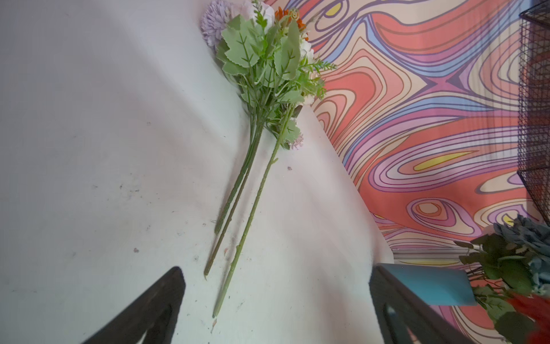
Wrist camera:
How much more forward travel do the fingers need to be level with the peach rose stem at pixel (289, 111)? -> 27.7 cm.
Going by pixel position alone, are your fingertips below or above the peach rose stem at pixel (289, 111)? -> Below.
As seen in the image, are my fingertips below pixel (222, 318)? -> No.
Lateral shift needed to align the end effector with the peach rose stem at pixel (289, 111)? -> 2.5 cm to the right.
